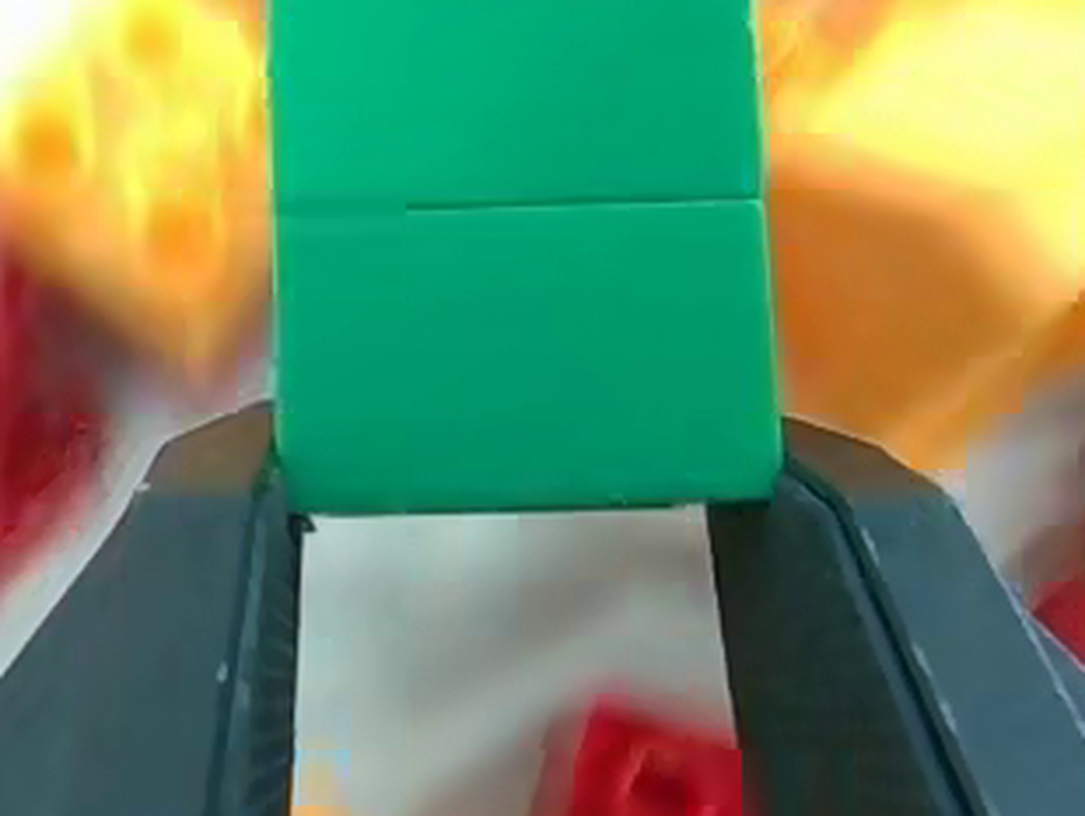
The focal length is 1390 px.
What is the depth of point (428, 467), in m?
0.085
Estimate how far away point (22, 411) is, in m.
0.139
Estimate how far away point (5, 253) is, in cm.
14.2
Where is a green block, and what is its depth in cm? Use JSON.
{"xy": [551, 355], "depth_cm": 8.5}
